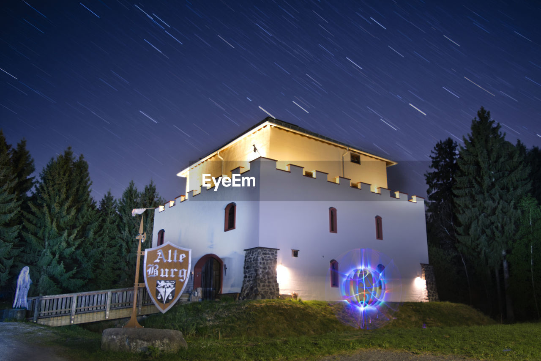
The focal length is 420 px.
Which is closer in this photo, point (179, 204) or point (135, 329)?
point (135, 329)

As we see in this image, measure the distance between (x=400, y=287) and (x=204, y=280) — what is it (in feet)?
35.0

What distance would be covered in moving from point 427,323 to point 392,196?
863 centimetres

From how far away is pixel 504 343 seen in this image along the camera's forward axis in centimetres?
1145

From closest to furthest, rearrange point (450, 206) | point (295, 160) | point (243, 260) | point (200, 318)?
point (200, 318) < point (243, 260) < point (295, 160) < point (450, 206)

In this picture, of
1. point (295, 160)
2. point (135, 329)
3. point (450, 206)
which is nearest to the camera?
point (135, 329)

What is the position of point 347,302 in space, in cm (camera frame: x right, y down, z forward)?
(351, 558, 1938)

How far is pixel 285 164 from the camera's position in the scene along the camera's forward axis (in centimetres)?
2342

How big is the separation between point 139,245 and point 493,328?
41.6ft

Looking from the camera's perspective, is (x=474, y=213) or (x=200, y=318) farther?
(x=474, y=213)

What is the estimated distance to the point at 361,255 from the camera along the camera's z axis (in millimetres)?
22297

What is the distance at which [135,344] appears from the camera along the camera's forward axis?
9828mm

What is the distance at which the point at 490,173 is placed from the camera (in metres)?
26.8

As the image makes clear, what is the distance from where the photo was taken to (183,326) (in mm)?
14039

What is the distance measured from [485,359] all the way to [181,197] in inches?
753

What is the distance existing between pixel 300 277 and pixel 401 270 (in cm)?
722

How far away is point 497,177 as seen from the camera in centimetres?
2678

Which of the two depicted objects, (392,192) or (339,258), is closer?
(339,258)

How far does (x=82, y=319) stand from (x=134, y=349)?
813 centimetres

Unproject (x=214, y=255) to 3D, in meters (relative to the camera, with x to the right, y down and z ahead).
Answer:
(-2.77, 3.76, 21.11)

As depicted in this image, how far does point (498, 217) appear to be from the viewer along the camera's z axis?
2569 centimetres

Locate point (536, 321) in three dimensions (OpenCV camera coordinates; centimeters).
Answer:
(1344, 713, 2134)

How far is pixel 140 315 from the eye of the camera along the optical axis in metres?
18.3
